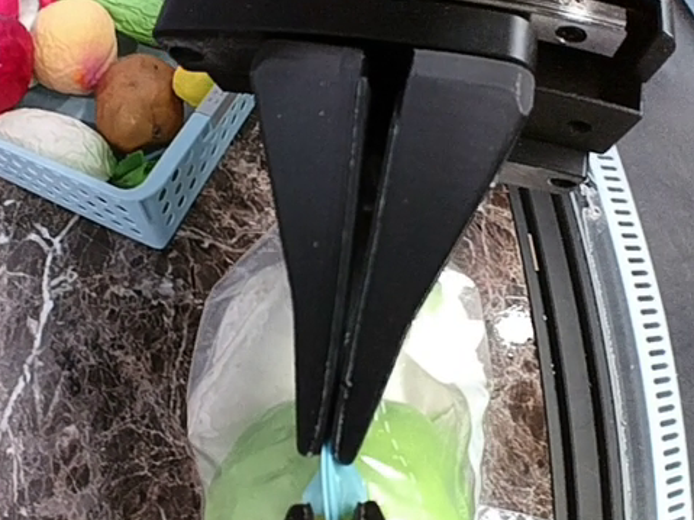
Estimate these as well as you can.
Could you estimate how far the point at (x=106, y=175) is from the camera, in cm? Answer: It's 29.0 centimeters away.
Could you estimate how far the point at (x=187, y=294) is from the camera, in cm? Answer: It's 30.3 centimeters away.
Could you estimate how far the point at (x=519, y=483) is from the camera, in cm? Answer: It's 28.1 centimeters away.
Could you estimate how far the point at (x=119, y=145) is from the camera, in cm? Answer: It's 30.0 centimeters away.
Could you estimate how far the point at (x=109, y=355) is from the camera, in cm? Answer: It's 28.0 centimeters away.
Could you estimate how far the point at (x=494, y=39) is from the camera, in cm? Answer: It's 7.1 centimeters away.
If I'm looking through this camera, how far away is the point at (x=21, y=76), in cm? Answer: Depth: 27.0 centimeters.
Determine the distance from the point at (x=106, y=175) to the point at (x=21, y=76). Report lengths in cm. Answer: Around 9.9 centimeters.
